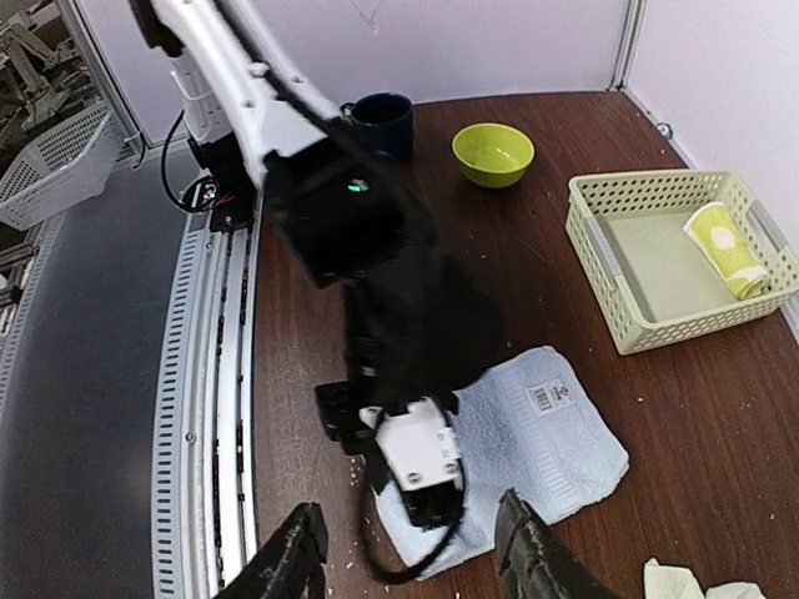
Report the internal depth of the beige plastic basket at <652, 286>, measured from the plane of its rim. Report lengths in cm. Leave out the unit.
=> 8.0
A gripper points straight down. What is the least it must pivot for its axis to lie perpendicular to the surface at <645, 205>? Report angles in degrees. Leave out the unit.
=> 85
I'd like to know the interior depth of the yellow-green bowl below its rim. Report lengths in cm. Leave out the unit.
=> 4.2
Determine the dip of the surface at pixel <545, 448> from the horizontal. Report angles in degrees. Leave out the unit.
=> 6
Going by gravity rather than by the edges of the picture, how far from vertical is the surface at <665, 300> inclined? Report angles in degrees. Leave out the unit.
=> 89
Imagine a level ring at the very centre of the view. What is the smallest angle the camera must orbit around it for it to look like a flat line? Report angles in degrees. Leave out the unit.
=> 57
